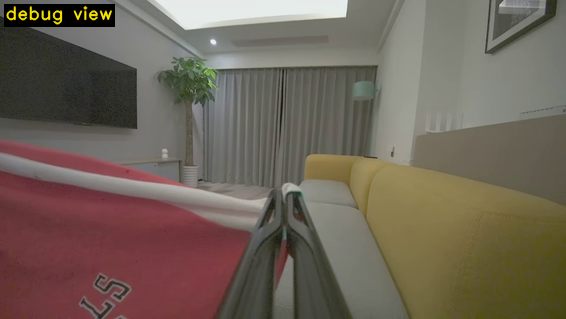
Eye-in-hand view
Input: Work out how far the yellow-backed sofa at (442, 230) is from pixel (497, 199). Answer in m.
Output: 0.13 m
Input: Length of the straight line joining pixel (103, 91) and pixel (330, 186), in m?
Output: 2.49 m
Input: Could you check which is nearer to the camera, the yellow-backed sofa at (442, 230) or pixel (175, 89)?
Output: The yellow-backed sofa at (442, 230)
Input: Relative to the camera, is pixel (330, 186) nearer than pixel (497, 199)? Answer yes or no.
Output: No
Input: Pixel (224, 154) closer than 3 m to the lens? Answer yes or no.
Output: No
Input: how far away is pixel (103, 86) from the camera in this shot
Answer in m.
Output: 2.14 m
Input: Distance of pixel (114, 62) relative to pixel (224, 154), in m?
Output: 2.07 m
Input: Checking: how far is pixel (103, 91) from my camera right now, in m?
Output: 2.15 m
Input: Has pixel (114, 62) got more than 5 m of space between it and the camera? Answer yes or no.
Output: No
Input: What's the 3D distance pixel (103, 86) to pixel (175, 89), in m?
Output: 1.11 m
